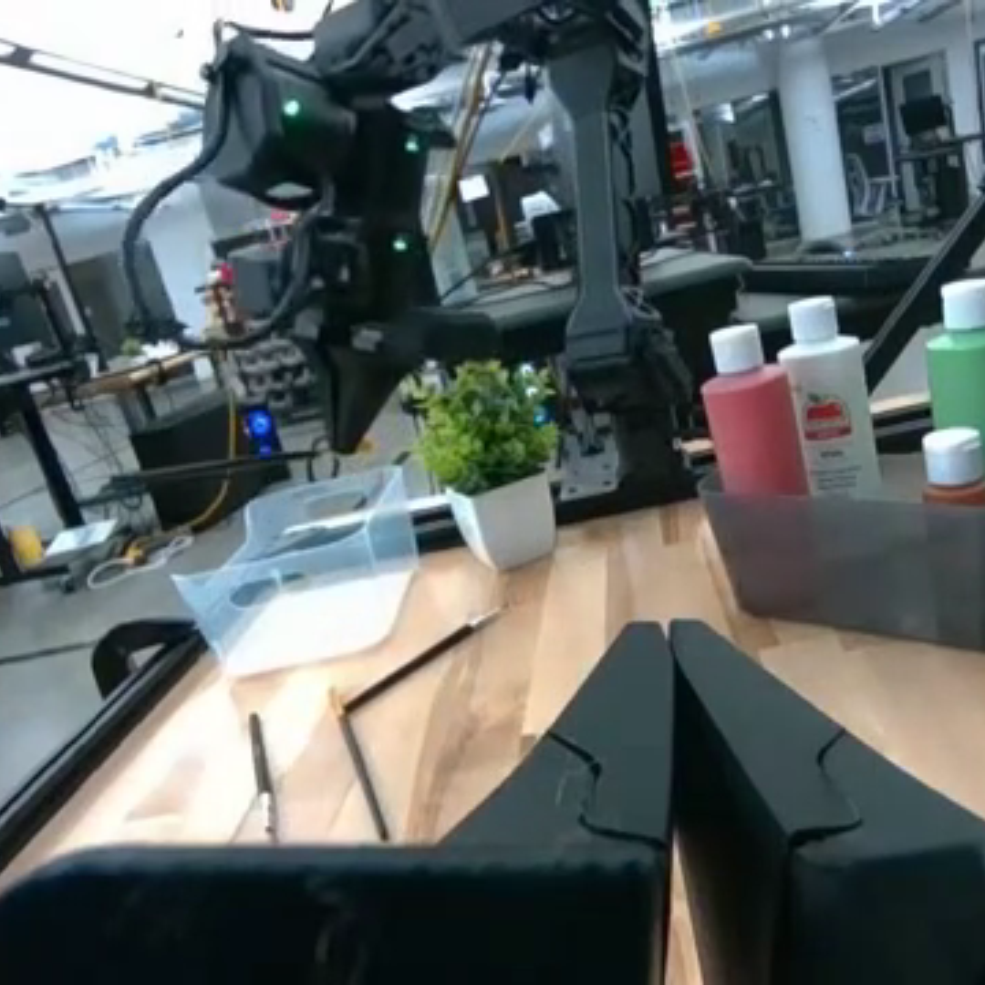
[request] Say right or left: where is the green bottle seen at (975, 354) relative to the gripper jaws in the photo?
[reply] right
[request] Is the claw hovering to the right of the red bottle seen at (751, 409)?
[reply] No
